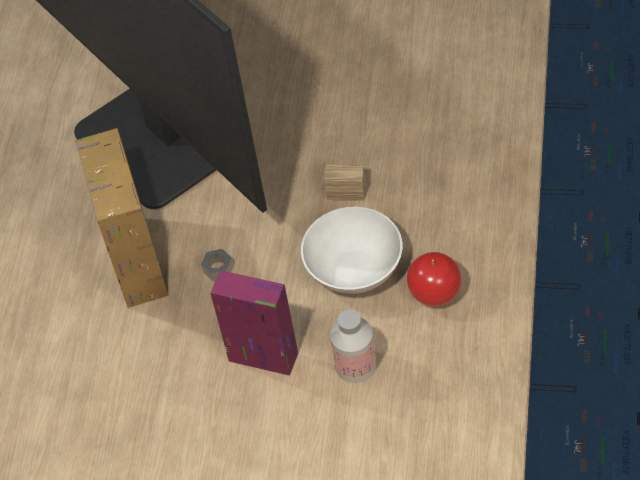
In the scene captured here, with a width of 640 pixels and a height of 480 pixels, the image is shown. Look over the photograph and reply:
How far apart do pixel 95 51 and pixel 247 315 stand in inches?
21.55

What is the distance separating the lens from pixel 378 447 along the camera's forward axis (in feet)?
6.745

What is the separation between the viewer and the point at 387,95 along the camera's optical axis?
7.904ft

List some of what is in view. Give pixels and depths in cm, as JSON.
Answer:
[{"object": "bottle", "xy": [353, 347], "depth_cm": 205.1}, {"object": "block", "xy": [345, 182], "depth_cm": 226.4}]

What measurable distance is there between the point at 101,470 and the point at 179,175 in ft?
1.592

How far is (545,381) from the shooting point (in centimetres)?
303.3

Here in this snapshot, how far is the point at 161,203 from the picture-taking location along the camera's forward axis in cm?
231.6

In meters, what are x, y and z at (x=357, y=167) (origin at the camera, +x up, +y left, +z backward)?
(0.104, -0.054, -2.275)

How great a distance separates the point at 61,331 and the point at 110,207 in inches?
9.38

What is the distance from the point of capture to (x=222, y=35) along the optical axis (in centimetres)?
189.3

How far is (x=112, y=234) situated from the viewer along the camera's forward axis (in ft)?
6.851

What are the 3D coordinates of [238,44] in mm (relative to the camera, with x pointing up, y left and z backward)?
(308, 129, -2501)

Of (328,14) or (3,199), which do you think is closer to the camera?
(3,199)

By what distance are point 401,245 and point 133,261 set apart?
0.366m

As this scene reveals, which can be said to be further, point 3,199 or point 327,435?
point 3,199

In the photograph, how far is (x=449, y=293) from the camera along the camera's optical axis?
2.135 m

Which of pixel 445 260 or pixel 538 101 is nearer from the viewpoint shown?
pixel 445 260

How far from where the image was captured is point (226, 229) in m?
2.288
